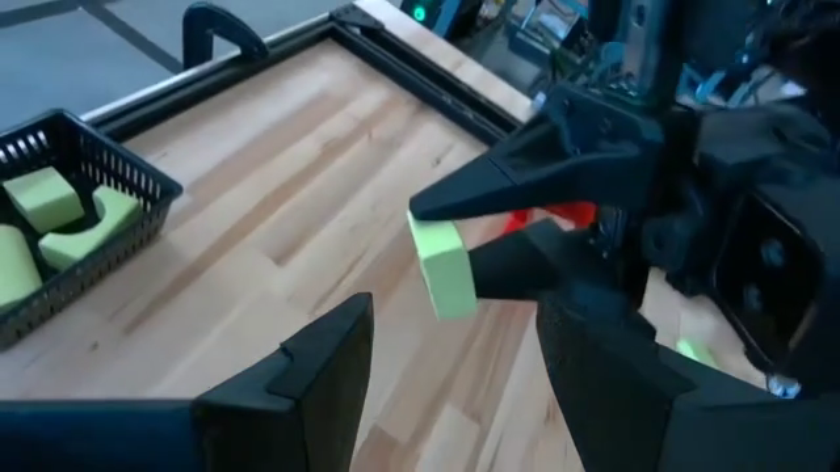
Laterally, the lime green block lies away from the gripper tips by 0.5 centimetres left.
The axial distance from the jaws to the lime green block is 3.3 centimetres.
